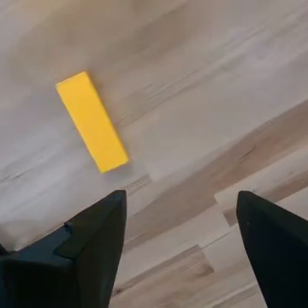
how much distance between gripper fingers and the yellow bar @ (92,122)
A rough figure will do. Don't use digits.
Sixteen centimetres.
